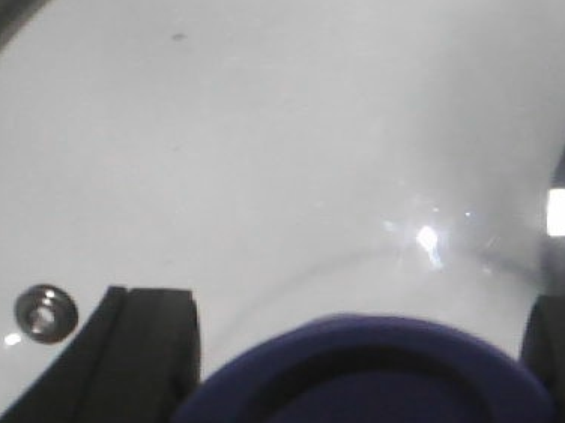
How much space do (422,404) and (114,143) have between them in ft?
0.756

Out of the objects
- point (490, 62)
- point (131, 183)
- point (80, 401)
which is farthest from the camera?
point (131, 183)

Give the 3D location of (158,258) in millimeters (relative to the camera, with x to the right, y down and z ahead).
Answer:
(-50, 19, 307)

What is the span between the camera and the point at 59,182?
307 mm

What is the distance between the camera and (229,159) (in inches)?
11.71

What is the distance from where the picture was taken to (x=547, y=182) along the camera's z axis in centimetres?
28.3

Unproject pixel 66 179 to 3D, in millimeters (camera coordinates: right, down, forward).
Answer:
(-86, -13, 306)

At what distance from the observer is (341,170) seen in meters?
0.293

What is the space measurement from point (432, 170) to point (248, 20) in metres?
0.093

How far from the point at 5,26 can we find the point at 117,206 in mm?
131

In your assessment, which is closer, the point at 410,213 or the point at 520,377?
the point at 520,377

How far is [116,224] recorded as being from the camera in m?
0.307

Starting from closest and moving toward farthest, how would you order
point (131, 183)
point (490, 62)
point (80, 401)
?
point (80, 401) → point (490, 62) → point (131, 183)

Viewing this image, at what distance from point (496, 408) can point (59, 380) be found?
0.053 metres

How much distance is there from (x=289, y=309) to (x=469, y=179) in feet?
0.297

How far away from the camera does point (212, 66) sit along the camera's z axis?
29.2 cm

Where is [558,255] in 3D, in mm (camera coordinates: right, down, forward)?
(109, 18, 284)

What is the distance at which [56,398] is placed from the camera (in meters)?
0.088

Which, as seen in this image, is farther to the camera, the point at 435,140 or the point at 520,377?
the point at 435,140

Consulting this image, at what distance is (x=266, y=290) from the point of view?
30.4cm

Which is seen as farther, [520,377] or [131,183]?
[131,183]

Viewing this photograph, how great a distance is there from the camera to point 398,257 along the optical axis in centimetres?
29.5

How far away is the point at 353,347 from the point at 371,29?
210mm
